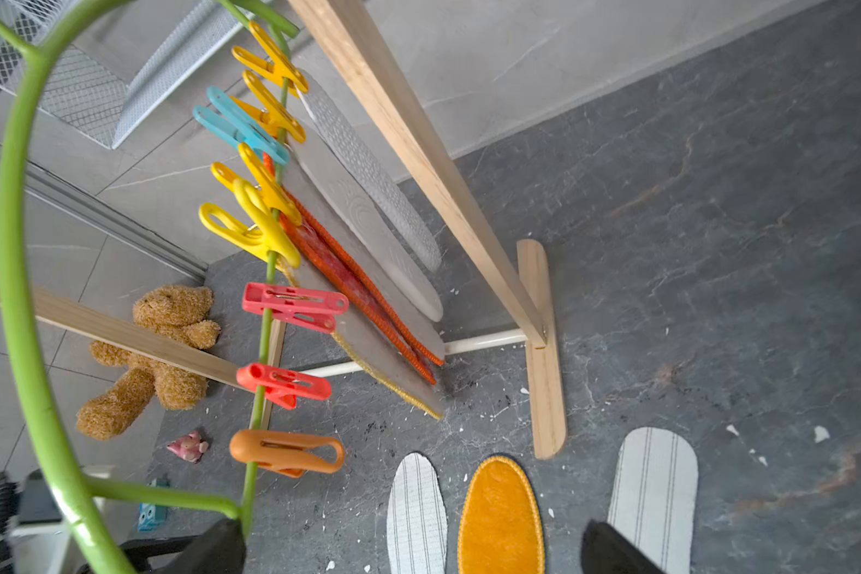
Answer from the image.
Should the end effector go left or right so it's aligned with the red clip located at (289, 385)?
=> left
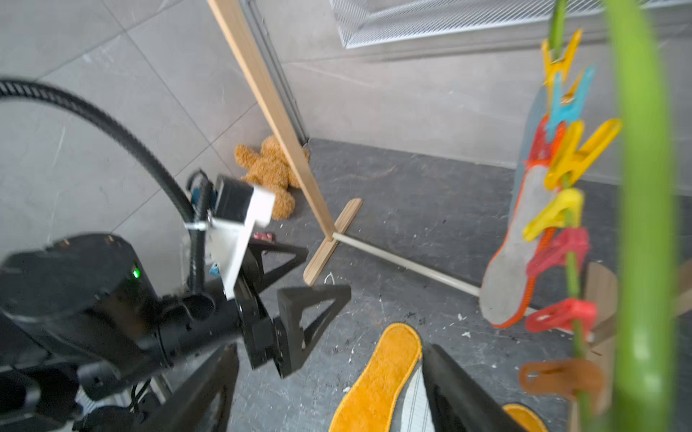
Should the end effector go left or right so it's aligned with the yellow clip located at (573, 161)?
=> right
